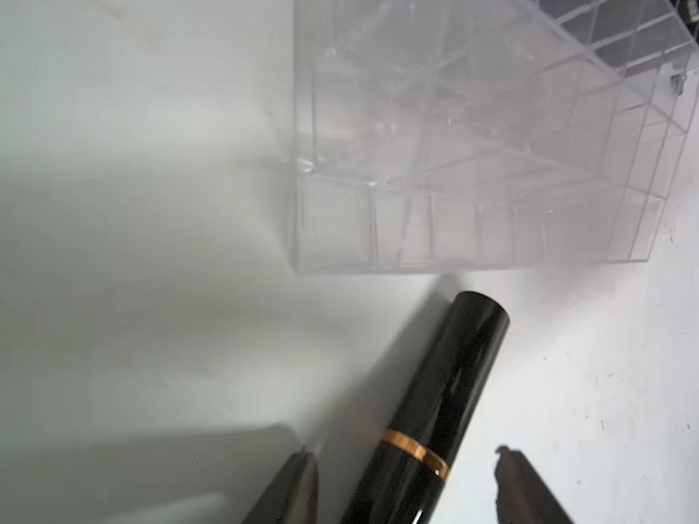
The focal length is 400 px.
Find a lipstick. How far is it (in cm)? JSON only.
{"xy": [386, 518], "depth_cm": 9.8}
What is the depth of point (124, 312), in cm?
7.3
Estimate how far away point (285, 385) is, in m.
0.094
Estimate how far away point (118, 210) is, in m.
0.072
